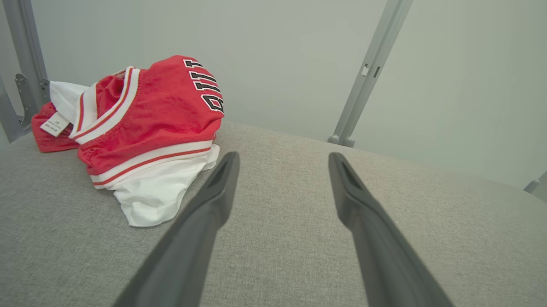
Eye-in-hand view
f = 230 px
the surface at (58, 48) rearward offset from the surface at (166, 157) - 32.3 cm
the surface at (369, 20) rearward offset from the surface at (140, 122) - 33.6 cm
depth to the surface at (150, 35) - 56.7 cm
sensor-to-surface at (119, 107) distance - 24.3 cm
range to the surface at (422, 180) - 41.1 cm
